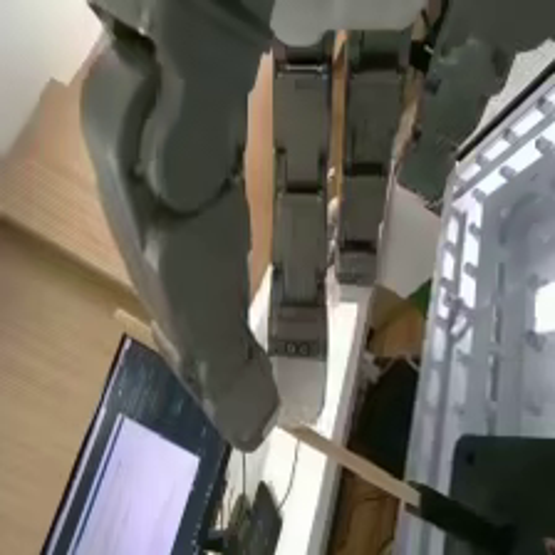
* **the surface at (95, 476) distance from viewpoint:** 77 cm
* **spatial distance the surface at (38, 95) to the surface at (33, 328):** 125 cm
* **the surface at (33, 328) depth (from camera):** 233 cm
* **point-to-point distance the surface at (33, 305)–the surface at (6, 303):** 16 cm
